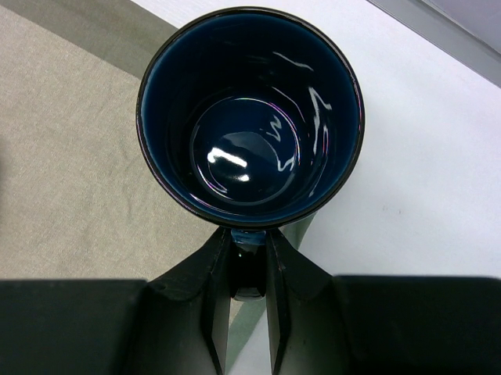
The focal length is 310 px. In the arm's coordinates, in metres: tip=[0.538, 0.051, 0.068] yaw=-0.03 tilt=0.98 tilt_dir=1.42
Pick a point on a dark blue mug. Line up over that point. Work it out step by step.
Dark blue mug: at (251, 105)
Where the gripper would land: (247, 229)
Offset right in the image ≈ 0.002 m
Offset up in the image ≈ 0.062 m
Image right, in the arm's axes = (cos(yaw), sin(yaw)) = (cos(-0.03), sin(-0.03)) = (1.000, -0.030)
Image up, in the arm's axes = (-sin(yaw), cos(yaw)) = (0.030, 1.000)
Move = offset right · image right + offset up · image up = 0.002 · (1.000, -0.030) + 0.062 · (0.030, 1.000) = (0.004, 0.062) m
Target = tip + move = (0.538, 0.051) + (0.004, 0.062) = (0.542, 0.113) m
Distance to move = √(0.004² + 0.062²) = 0.062 m
Lined up to begin with (within 0.02 m)? 0.062 ≥ 0.02, so no
